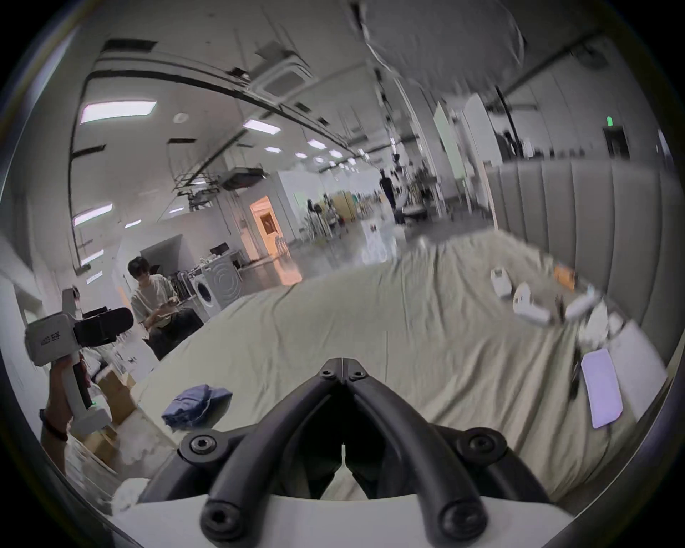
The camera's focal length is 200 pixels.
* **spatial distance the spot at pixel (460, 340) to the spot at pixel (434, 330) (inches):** 3
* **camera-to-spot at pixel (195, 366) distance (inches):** 27
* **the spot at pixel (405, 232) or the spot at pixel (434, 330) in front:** spot at pixel (434, 330)
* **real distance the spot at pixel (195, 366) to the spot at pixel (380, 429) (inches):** 39
